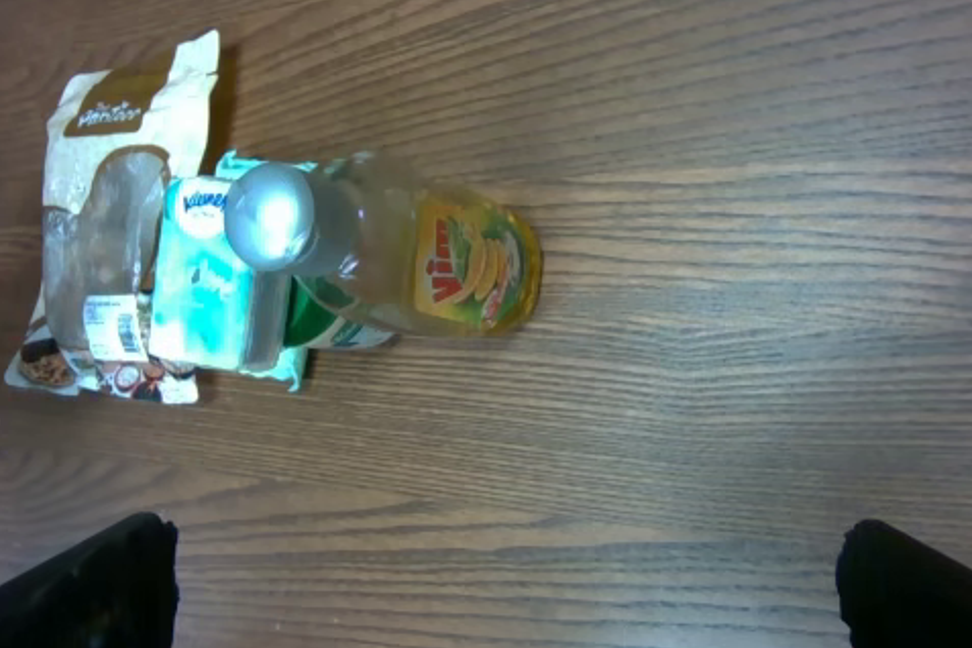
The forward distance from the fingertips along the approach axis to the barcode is 27 centimetres.
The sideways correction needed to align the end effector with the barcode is 23 centimetres left.
